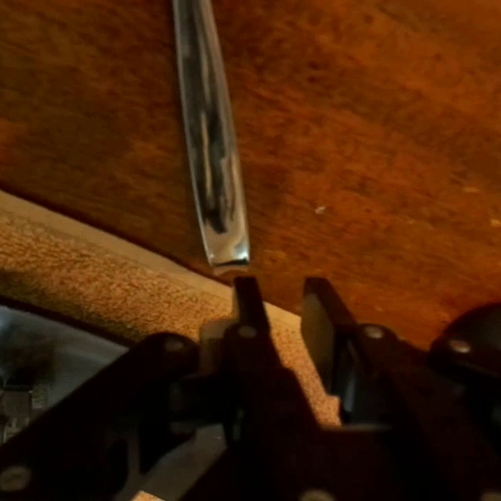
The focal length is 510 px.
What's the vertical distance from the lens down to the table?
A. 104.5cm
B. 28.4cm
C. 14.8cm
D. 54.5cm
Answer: C.
